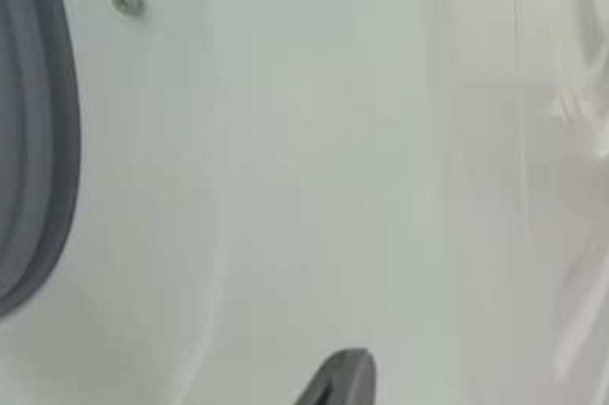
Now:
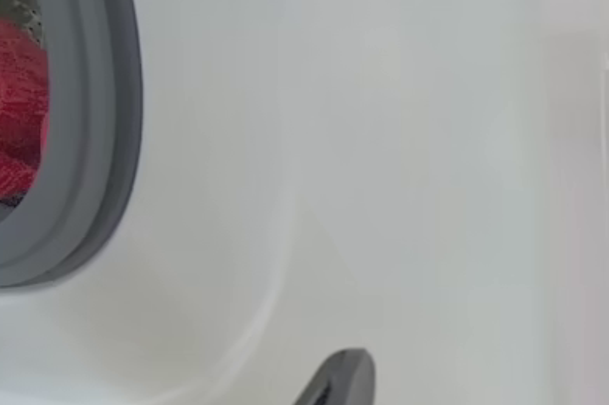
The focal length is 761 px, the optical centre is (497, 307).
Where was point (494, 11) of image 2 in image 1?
[416, 100]
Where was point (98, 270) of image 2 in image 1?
[34, 312]
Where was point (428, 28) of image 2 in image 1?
[354, 111]
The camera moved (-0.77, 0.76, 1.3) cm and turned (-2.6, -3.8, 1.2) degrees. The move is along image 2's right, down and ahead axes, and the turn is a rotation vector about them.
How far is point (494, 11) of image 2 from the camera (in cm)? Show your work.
Match in image 1: (416, 100)
Lens distortion: small
With the camera's turn undone = (416, 100) rotated by (2.6, 3.8, -1.2) degrees = (461, 65)
Disparity in y = 65 − 11 = 54 px
Pixels from centre = 65 − 307 = -242 px
Depth = (focal length × move down − pixels from centre × move ahead) / disparity = (761 × 0.76 − (-242) × 1.3) / 54 = (578.36 − (-314.6)) / 54 = 892.96 / 54 = 16.5 cm
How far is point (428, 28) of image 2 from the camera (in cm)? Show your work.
Match in image 1: (354, 111)
Lens distortion: small
With the camera's turn undone = (354, 111) rotated by (2.6, 3.8, -1.2) degrees = (400, 79)
Disparity in y = 79 − 28 = 51 px
Pixels from centre = 79 − 307 = -228 px
Depth = (focal length × move down − pixels from centre × move ahead) / disparity = (761 × 0.76 − (-228) × 1.3) / 51 = (578.36 − (-296.4)) / 51 = 874.76 / 51 = 17.2 cm
